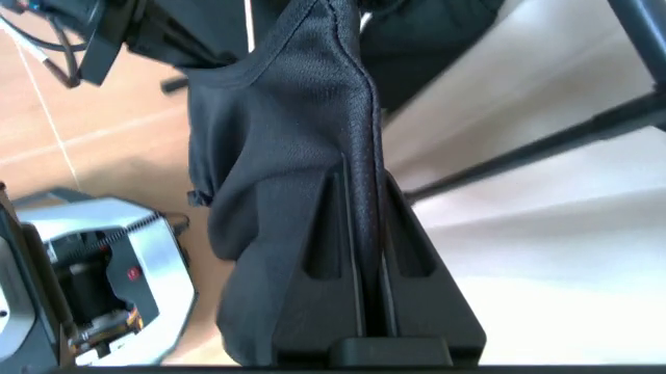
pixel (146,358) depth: 861 mm
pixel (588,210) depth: 494 mm
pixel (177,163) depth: 1128 mm
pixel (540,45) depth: 421 mm
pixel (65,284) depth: 812 mm
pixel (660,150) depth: 393 mm
